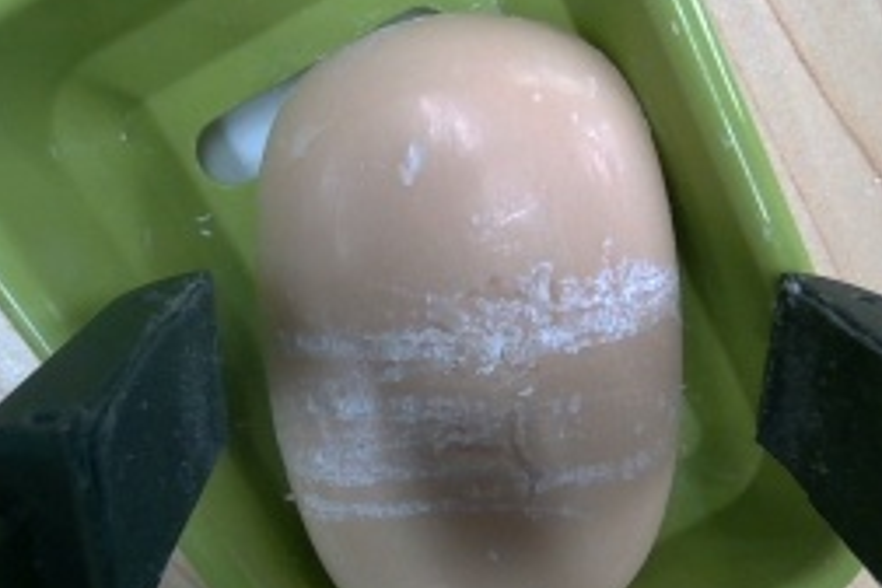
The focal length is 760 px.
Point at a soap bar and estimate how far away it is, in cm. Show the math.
Pixel: (470, 271)
Opposite edges: (269, 346), (677, 312)
Apparent size = √((677 - 269)² + (346 - 312)²) = 409 px
Physical size ≈ 4.8 cm
Distance from the camera = focal length × physical size / apparent size = 760 × 4.8 / 409 = 8.9 cm
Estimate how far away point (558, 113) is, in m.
0.082
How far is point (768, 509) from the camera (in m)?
0.126
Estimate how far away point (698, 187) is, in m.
0.092
